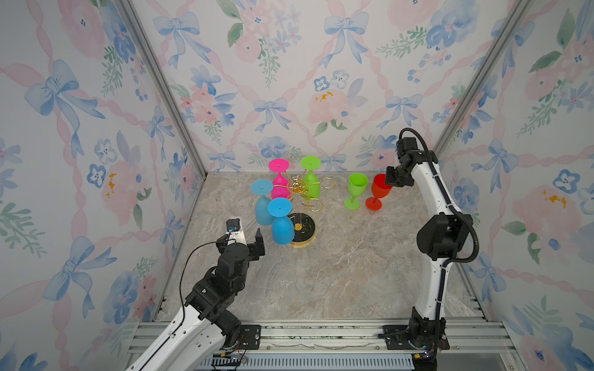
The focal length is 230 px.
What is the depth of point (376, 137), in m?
1.10
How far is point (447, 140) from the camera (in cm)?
106.4
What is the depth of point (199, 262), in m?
0.92
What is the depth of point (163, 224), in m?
0.93
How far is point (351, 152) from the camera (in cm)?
117.1
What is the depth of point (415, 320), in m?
0.68
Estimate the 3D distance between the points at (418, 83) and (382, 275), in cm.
76.5
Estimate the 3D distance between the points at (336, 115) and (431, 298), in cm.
77.3
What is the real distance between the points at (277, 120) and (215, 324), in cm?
81.1
